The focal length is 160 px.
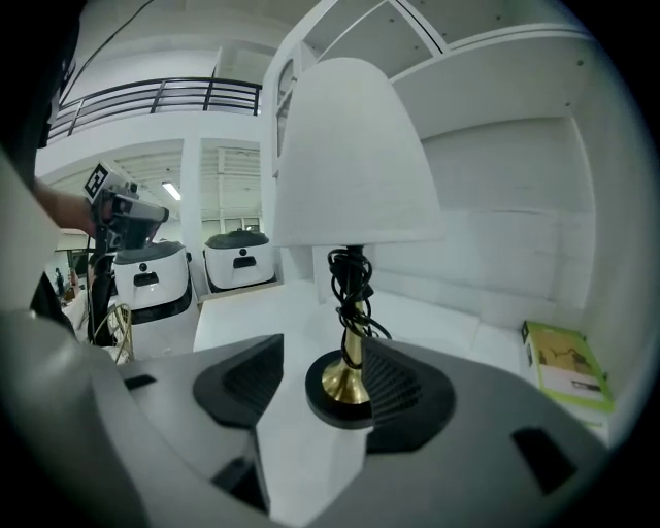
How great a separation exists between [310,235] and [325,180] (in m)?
0.033

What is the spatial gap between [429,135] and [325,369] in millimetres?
604

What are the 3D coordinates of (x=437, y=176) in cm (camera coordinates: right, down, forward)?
(30.9, -24.5, 35.7)

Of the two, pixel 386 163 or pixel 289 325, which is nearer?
pixel 386 163

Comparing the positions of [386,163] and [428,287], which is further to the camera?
[428,287]

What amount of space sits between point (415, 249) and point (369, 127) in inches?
17.93

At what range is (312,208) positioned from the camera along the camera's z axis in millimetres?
85

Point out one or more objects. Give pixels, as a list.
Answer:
- cord (349, 281)

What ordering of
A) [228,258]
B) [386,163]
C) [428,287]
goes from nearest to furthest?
[386,163] → [428,287] → [228,258]

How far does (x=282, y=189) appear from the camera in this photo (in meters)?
0.101

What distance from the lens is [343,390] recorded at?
0.153m

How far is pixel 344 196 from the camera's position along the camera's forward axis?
79 mm

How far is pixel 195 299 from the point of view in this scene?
3.116 feet

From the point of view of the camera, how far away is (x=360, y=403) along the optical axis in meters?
0.143

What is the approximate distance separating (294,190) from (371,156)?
51 millimetres

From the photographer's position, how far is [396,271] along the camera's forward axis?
524 millimetres

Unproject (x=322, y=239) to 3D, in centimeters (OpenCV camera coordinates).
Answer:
(-0.4, -1.2, 8.2)

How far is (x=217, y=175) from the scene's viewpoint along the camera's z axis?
2.507m
